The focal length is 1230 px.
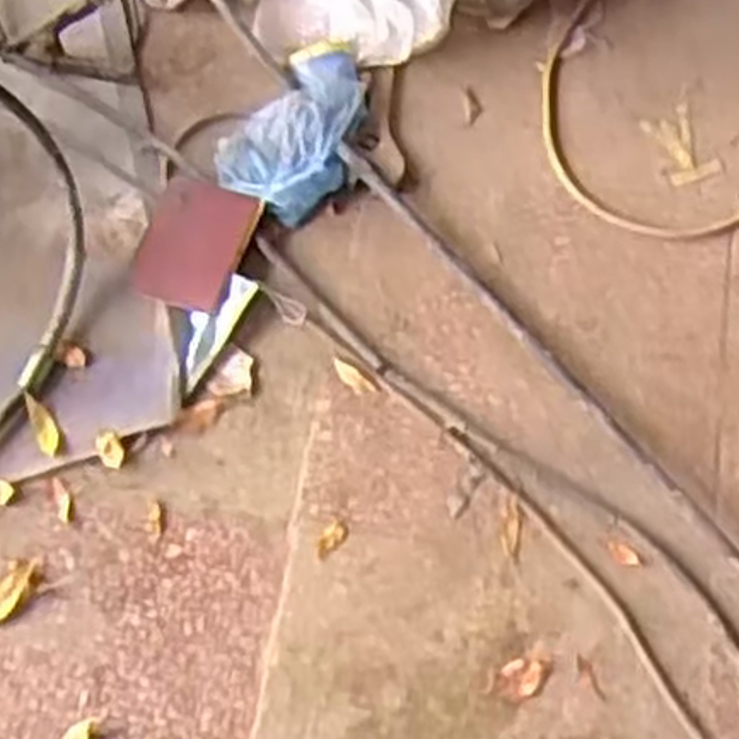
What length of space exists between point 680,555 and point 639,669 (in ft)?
0.365

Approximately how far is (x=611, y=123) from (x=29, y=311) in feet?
2.178

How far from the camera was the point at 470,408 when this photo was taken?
123.8 cm

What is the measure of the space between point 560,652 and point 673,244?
44.0 centimetres

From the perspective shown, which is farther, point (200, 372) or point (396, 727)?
point (200, 372)

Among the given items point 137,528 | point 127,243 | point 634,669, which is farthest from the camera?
point 127,243

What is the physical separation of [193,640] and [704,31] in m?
0.867

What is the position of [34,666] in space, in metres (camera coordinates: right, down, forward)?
(-0.303, 0.271, 1.205)

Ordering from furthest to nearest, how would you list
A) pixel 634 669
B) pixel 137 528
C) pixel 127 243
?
pixel 127 243 → pixel 137 528 → pixel 634 669

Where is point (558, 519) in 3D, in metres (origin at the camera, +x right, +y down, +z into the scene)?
(0.183, 0.145, 1.186)

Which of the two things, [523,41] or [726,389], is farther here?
[523,41]

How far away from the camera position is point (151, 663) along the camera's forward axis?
3.905 feet

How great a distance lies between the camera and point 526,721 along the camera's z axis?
3.692ft

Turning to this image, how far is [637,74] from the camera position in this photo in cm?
135.5

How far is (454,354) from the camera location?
1262mm

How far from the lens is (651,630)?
44.80 inches

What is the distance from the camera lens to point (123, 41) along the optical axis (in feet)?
4.749

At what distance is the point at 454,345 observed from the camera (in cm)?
126.5

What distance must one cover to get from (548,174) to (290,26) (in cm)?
34.9

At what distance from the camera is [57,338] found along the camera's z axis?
1.326m

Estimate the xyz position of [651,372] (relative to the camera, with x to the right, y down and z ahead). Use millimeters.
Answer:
(282, 4, 1216)

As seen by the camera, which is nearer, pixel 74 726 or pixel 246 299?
pixel 74 726

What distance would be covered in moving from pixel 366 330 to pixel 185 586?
30.5cm
